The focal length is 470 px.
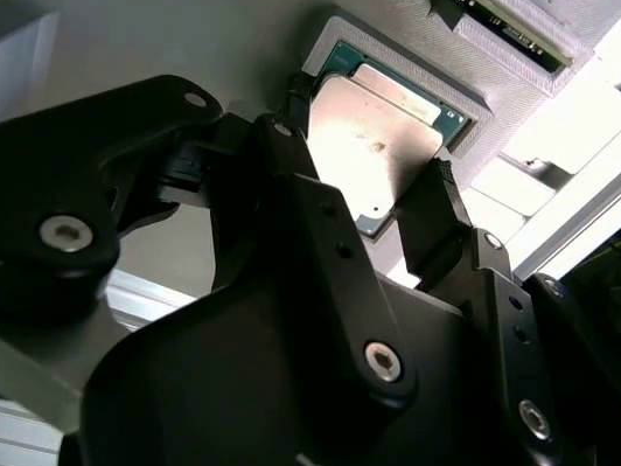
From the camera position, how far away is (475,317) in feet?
0.318

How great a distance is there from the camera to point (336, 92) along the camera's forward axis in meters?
0.130

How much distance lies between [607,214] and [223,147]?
6.13 inches

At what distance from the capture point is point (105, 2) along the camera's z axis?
5.18 inches

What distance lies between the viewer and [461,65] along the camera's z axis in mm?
139

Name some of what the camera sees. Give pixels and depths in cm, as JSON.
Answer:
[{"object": "cpu", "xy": [372, 143], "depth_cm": 14.0}]

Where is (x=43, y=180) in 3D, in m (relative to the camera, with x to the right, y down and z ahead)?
(-0.041, -0.008, 0.071)

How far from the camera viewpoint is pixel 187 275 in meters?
0.198

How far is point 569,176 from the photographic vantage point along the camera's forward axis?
0.172 metres

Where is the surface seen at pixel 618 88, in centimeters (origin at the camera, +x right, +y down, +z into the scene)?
(10.3, -4.9, 14.9)

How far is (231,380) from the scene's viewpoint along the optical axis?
65 millimetres

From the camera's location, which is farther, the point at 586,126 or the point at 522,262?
the point at 522,262

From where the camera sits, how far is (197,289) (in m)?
0.204

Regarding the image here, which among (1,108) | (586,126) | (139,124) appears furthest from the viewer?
(586,126)

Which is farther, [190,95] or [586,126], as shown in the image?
[586,126]

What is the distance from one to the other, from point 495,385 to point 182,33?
124mm

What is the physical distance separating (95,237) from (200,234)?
11.6cm

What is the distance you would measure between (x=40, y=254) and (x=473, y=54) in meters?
0.126
